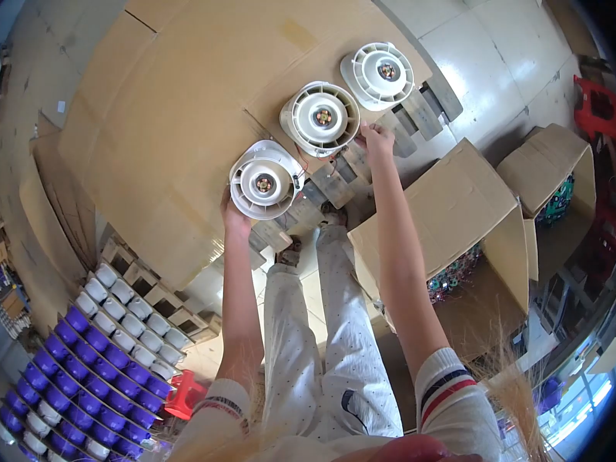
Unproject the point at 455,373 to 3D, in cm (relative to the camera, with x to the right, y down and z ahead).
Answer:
(15.0, 13.8, 16.7)

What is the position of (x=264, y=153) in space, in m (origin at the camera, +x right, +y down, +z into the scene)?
(-0.076, -0.139, 0.403)

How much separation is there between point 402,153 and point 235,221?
535mm

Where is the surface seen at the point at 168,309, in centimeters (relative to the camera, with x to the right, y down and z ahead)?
(-85.0, 49.7, 122.6)

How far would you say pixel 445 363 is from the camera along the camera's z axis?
18.1 cm

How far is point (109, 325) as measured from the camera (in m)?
0.85

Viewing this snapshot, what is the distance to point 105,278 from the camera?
90.9 centimetres

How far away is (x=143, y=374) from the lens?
2.678ft

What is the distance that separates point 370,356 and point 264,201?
0.40 metres

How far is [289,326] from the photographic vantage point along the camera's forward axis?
0.62m

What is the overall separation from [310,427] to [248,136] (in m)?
0.63

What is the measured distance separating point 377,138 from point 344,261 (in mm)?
456

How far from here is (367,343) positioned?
0.48 meters

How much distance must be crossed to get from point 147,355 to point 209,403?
1.15 m

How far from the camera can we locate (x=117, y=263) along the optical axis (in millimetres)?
1072

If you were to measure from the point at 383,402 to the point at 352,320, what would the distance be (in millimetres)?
210

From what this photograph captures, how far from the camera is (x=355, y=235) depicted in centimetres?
59.2

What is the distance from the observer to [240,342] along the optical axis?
1.093ft
